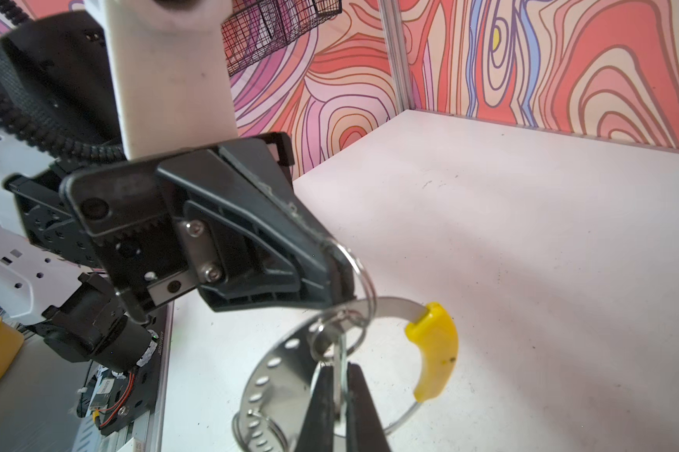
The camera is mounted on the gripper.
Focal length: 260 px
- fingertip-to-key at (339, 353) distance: 0.5 inches
